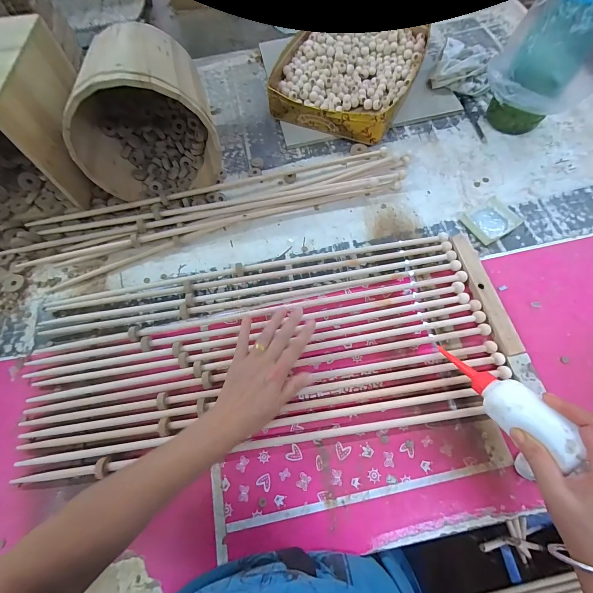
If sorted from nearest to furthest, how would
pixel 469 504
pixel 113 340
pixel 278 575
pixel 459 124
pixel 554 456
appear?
1. pixel 278 575
2. pixel 554 456
3. pixel 469 504
4. pixel 113 340
5. pixel 459 124

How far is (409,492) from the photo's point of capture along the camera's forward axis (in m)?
0.386

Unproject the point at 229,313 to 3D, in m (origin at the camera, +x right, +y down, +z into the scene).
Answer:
(-0.114, 0.029, 0.500)

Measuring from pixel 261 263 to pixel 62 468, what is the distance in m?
0.417

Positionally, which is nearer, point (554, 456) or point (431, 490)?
point (554, 456)

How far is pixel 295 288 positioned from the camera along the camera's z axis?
0.510 m

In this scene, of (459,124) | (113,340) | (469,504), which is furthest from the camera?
(459,124)

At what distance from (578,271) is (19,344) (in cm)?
94.5

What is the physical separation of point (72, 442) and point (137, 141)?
21.08 inches

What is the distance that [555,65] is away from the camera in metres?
0.495

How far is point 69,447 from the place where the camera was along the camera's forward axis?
1.400 feet

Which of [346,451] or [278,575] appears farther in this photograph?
[346,451]

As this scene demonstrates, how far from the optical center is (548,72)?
50.5cm

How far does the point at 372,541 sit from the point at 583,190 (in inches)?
27.33

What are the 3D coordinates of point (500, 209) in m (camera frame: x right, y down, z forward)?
(0.375, -0.159, 0.544)

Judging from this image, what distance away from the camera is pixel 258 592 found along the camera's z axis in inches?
9.34

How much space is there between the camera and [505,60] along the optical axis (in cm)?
53.4

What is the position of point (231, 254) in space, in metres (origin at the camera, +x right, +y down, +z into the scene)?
(-0.119, -0.077, 0.543)

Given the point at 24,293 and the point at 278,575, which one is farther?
the point at 24,293

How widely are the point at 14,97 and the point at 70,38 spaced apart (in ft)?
4.220

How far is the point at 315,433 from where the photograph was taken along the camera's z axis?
42.0cm

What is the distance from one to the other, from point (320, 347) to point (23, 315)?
0.523 m

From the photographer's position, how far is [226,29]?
1.742 meters
